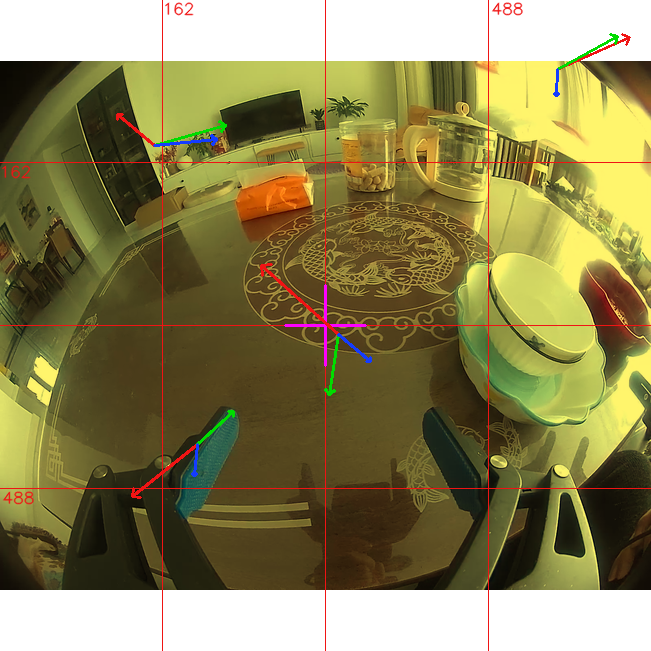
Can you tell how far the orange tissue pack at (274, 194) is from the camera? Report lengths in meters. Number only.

0.403

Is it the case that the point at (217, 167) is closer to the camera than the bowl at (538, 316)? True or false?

false

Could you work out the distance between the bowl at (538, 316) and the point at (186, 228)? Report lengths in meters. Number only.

0.662

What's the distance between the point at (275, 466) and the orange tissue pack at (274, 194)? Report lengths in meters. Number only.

0.439

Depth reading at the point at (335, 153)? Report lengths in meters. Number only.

2.179

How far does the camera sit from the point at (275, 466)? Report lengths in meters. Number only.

0.178

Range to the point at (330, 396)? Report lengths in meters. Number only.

0.209

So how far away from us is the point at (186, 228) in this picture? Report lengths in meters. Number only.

0.480

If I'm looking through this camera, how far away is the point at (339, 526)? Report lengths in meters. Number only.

0.146

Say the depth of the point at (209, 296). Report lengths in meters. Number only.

0.309

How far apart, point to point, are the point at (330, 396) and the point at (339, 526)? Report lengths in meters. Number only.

0.109

